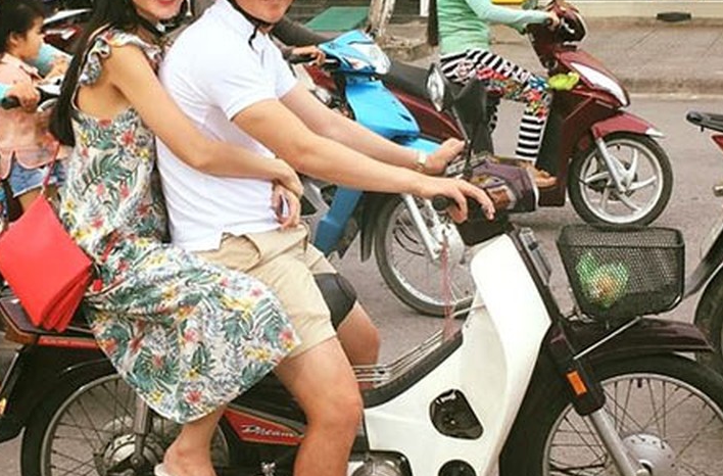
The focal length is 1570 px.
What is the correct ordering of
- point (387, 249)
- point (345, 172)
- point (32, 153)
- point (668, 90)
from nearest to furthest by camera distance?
point (345, 172) → point (32, 153) → point (387, 249) → point (668, 90)

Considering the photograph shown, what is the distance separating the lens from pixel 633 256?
3935 millimetres

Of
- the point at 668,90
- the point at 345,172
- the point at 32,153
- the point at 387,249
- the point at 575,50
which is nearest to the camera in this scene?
the point at 345,172

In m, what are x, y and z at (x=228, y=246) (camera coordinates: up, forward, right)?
(-0.02, 3.92, -0.33)

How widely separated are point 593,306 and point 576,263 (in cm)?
12

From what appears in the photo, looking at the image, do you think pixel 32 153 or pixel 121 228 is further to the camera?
pixel 32 153

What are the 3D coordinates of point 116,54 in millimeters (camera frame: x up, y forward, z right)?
(453, 3871, -604)

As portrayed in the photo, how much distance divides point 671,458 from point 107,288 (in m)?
1.54

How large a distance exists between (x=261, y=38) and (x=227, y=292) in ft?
2.14

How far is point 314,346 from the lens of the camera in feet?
12.4

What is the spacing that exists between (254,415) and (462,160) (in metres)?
0.84

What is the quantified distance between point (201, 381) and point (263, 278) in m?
0.30

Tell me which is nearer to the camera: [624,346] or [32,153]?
[624,346]

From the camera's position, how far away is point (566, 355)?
13.0 ft

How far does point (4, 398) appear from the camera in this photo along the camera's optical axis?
4.27m

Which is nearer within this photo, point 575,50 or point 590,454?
point 590,454

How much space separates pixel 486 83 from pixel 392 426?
4.48 meters

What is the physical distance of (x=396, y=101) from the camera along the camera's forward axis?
7.03 meters

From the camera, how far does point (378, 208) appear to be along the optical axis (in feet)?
23.1

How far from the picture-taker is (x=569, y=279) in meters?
3.97

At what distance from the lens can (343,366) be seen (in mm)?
3819

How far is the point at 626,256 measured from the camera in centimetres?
394

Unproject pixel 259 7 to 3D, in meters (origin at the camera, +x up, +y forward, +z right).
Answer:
(0.56, 3.83, -0.25)
